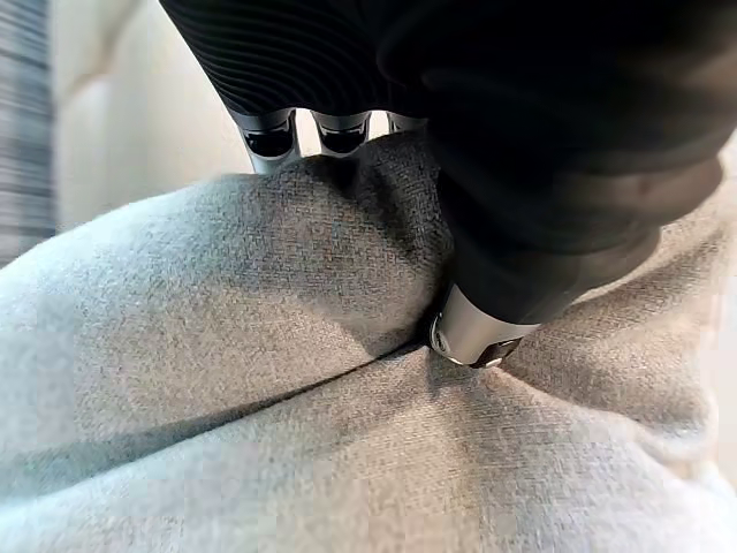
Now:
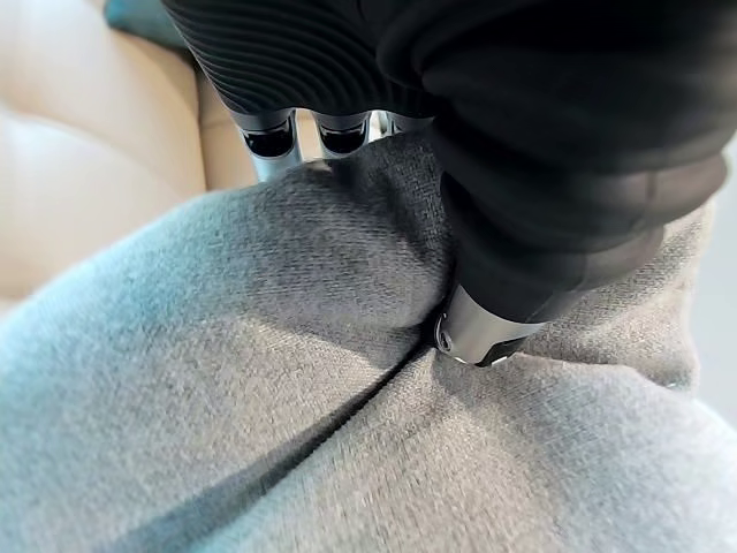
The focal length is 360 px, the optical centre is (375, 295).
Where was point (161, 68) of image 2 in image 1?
hidden
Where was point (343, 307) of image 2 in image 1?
moved
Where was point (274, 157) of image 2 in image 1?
on the gripper
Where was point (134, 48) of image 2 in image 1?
hidden
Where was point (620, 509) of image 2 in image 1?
out of view
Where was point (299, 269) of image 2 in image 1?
moved
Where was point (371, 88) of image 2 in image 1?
on the gripper
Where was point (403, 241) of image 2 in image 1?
moved
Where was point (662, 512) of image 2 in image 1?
out of view
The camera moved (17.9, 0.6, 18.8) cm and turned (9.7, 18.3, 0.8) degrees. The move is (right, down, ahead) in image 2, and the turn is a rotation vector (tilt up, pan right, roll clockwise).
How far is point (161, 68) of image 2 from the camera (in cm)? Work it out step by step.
In image 1: hidden, so can't triangulate
Depth ≈ 58.3 cm
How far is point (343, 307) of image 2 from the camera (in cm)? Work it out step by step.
In image 1: it moved, so can't triangulate
Depth ≈ 7.3 cm
